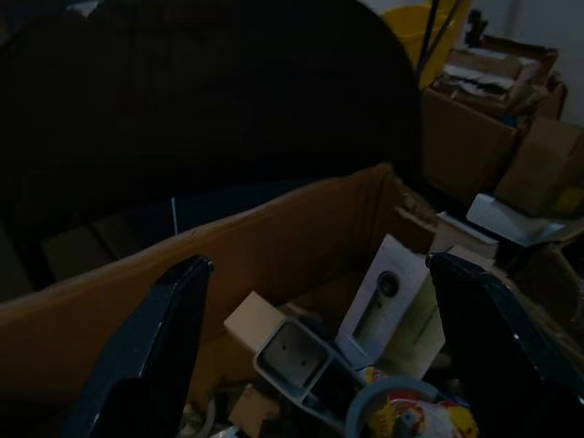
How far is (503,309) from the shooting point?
78 millimetres

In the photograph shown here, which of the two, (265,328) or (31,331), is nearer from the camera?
(31,331)

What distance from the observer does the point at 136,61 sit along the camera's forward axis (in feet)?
1.027

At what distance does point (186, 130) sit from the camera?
34.1cm

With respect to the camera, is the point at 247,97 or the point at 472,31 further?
the point at 472,31

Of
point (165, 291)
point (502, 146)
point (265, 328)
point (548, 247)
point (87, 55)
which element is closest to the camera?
point (165, 291)

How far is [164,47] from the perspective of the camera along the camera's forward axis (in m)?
0.314

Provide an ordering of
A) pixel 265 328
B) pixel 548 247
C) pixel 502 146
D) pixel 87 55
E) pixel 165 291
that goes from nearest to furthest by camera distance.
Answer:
pixel 165 291 < pixel 87 55 < pixel 265 328 < pixel 548 247 < pixel 502 146

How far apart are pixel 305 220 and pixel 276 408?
0.173m

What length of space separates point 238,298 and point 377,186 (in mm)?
195

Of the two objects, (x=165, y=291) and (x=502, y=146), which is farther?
(x=502, y=146)

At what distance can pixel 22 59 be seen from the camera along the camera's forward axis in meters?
0.300

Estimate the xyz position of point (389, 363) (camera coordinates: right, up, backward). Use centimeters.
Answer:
(9.0, -14.0, -35.6)

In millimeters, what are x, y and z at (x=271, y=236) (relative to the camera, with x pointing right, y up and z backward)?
(-24, -19, -371)

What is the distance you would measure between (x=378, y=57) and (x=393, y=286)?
218 millimetres

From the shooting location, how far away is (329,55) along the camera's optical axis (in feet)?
1.121

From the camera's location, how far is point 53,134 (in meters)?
0.322

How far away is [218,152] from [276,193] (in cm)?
7.0

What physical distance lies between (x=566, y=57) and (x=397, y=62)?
2.917ft

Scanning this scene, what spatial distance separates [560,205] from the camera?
0.878 m

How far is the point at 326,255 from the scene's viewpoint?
1.434ft

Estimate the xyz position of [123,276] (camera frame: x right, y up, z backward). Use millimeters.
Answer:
(-146, -51, -317)

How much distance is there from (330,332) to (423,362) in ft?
0.409
